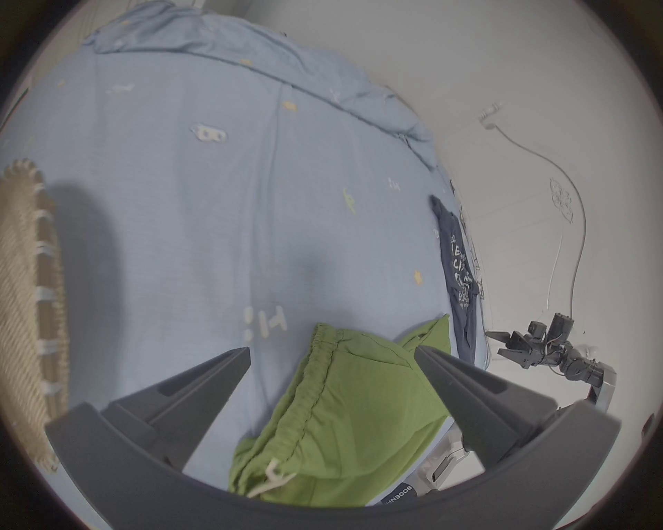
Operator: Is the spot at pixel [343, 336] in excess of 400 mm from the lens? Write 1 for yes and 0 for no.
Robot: 0
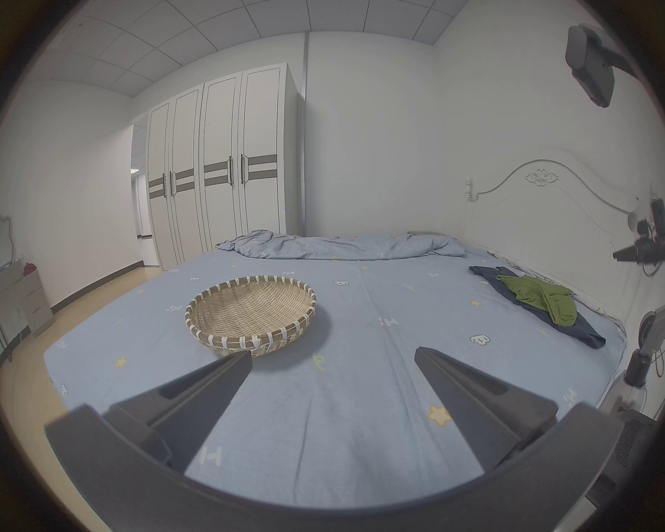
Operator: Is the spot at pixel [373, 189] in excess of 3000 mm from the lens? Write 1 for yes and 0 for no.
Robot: 0
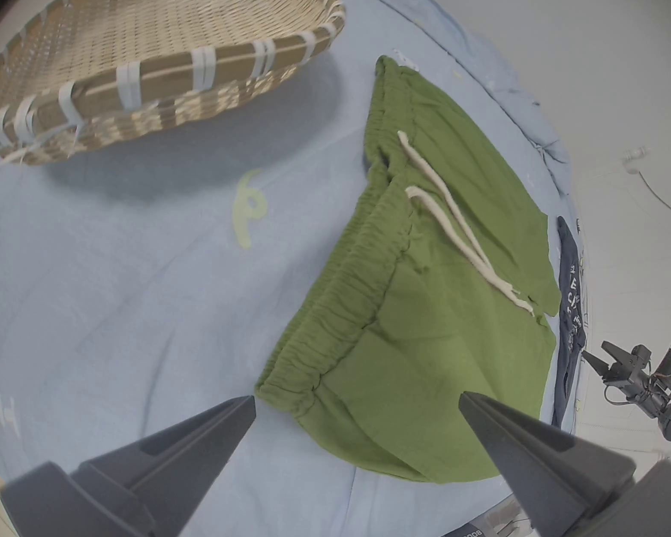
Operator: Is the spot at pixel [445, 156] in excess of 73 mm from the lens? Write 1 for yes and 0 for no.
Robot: 1
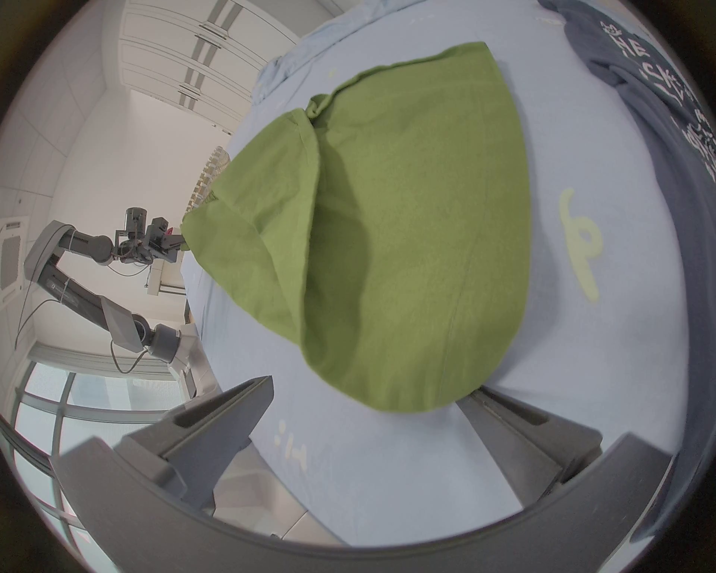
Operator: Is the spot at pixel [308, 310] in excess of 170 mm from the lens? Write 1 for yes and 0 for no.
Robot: 0
